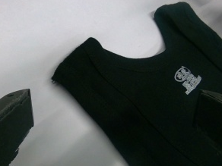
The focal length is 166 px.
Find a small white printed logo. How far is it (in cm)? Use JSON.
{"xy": [188, 79], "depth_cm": 16.5}
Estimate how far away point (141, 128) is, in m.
0.13
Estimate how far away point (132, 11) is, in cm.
20.3
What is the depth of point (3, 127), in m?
0.06
